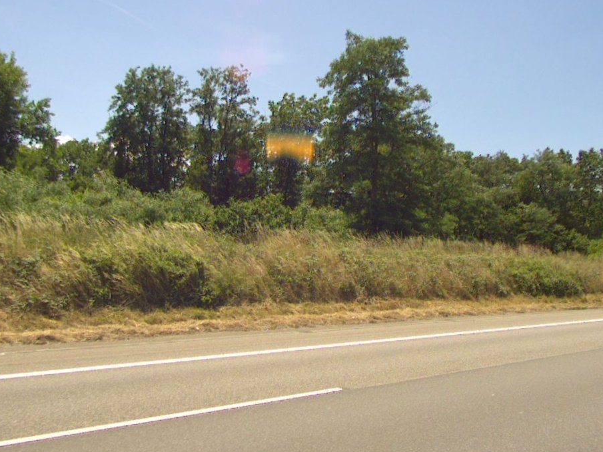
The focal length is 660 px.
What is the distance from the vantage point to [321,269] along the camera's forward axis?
936 inches

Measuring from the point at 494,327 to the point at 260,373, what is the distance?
36.6 feet

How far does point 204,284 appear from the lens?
19.2m

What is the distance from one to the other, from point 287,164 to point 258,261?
5029cm

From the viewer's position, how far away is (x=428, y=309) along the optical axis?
24.5 metres

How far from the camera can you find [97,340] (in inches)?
560

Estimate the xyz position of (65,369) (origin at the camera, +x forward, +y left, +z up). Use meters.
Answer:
(10.37, 3.84, -2.24)

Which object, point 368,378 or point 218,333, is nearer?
point 368,378

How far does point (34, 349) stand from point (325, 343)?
601 cm

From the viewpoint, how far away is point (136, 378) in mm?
9039

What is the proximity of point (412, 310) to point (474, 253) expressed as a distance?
10.3 metres

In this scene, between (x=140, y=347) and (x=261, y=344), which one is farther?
(x=261, y=344)

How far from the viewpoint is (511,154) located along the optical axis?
272 ft

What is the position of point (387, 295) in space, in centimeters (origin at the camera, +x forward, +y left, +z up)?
(2505, -317, -253)

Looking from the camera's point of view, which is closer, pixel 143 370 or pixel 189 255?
pixel 143 370

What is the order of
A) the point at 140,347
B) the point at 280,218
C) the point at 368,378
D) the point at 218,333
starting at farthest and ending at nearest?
the point at 280,218 → the point at 218,333 → the point at 140,347 → the point at 368,378

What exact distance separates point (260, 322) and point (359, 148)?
77.3 feet

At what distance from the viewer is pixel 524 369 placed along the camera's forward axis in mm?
10636

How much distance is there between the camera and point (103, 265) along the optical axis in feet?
56.4

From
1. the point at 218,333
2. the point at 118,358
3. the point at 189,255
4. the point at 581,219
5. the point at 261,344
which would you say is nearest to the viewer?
the point at 118,358

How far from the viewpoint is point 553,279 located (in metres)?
34.9

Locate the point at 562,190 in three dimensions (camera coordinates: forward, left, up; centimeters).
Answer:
(7459, -2774, 358)

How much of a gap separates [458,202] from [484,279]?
1241 inches
